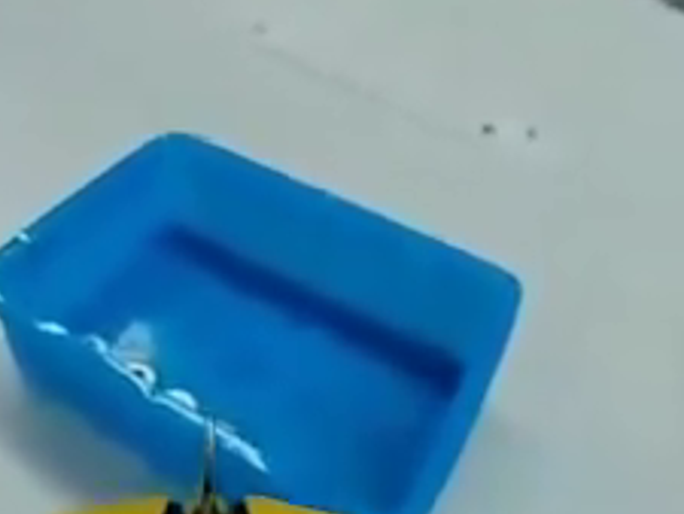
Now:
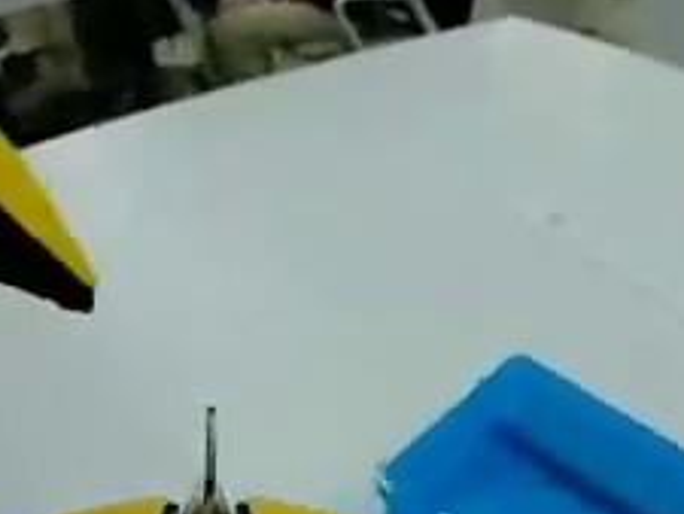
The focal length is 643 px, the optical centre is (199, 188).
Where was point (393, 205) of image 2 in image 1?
[77, 28]
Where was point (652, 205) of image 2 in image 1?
[379, 20]
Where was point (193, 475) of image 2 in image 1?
out of view
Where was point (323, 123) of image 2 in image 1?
out of view
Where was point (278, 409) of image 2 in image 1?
out of view
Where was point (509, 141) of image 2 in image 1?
out of view
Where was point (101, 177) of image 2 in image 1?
out of view
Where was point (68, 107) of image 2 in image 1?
out of view
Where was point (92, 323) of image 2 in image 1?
out of view
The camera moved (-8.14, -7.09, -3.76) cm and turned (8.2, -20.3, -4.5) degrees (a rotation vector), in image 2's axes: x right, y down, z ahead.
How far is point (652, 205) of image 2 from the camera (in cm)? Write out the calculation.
Match in image 1: (379, 20)
Lens distortion: too large to triangulate
Estimated depth ≈ 49.5 cm
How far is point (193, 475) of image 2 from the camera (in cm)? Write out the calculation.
Match in image 1: out of view, so can't triangulate
Estimated depth ≈ 33.1 cm
